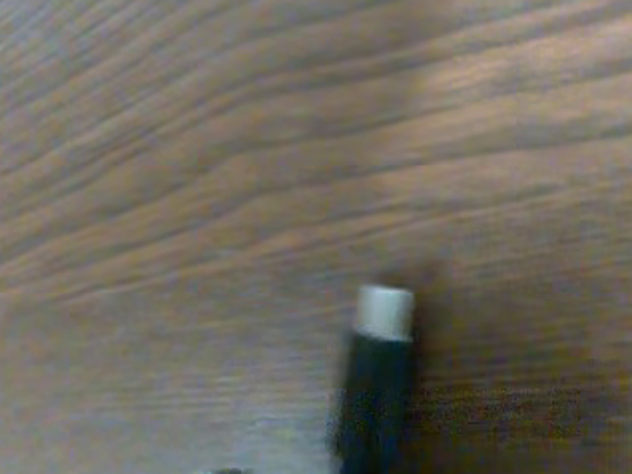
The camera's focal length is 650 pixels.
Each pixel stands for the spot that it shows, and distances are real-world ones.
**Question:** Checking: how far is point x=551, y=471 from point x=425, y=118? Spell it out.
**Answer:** Five centimetres

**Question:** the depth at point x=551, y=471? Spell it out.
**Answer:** Nine centimetres

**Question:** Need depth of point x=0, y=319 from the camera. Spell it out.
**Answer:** Sixteen centimetres

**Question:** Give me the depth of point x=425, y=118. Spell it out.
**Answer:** Nine centimetres

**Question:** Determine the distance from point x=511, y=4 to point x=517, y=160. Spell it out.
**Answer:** Two centimetres

